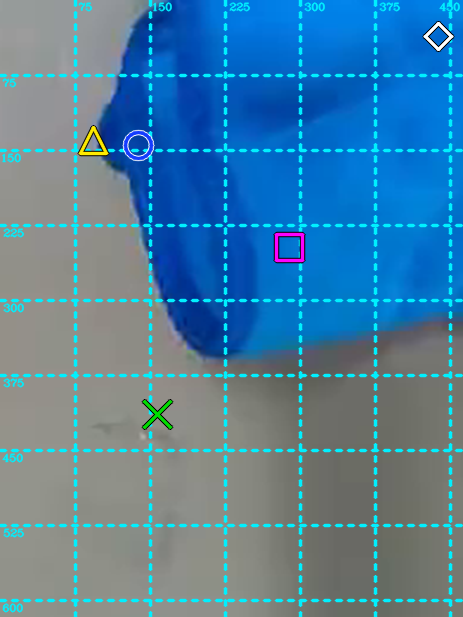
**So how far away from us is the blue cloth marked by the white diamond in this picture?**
about 17.1 cm

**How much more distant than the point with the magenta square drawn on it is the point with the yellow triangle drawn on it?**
about 2.7 cm

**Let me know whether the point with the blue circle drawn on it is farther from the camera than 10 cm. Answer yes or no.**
yes

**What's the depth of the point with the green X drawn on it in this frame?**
about 20.4 cm

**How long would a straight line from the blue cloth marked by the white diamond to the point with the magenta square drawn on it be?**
about 5.0 cm

